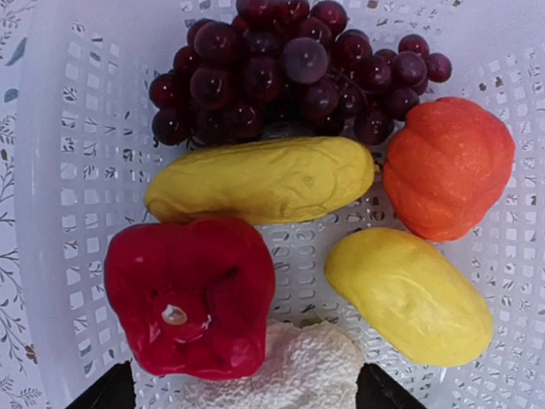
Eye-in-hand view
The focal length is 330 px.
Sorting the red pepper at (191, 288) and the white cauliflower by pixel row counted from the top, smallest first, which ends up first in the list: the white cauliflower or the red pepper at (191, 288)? The red pepper
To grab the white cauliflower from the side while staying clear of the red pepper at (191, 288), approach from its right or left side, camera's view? Right
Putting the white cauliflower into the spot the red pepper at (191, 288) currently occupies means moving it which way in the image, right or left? Left
